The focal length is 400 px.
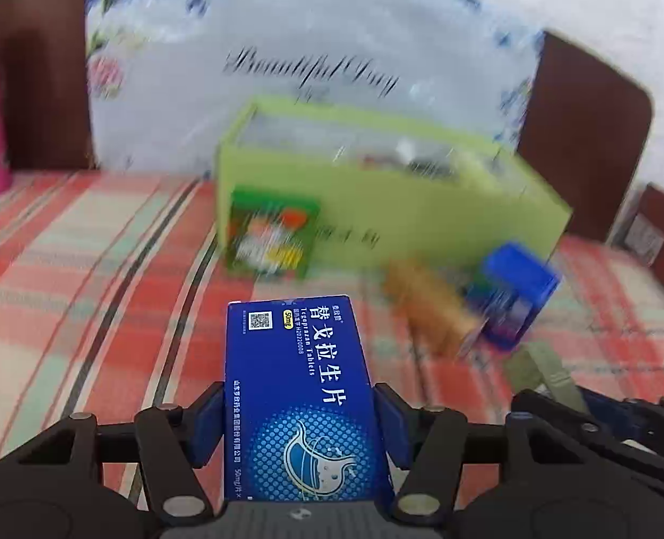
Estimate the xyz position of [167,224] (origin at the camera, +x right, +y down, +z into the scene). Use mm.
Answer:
(-142, -40, 322)

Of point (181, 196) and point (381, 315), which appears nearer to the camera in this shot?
point (381, 315)

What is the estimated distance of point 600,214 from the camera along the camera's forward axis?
1.523 ft

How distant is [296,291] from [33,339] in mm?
187

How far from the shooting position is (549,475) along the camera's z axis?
0.204 feet

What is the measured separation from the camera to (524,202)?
0.276 m

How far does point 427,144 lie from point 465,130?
49 millimetres

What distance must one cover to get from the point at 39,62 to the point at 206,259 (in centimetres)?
33.5

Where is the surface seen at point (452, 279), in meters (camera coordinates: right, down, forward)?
(0.094, 0.007, 0.298)

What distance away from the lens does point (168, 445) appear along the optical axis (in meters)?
0.076

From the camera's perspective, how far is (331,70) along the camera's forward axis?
1.192ft

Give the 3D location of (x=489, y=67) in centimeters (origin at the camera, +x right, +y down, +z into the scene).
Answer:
(17.0, -21.6, 36.1)

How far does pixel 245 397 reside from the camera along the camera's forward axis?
126mm

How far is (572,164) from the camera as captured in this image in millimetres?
425

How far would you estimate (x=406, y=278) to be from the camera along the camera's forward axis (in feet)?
0.901

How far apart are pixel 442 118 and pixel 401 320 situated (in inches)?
9.46

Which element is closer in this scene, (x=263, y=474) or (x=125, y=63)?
(x=263, y=474)

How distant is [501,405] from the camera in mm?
231

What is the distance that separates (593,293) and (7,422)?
1.681ft

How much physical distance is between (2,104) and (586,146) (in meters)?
0.733

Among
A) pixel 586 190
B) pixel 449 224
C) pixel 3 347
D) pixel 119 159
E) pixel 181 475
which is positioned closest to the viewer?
pixel 181 475

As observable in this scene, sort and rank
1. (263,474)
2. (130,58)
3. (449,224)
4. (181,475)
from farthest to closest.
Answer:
(130,58), (449,224), (263,474), (181,475)

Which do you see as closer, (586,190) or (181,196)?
(181,196)
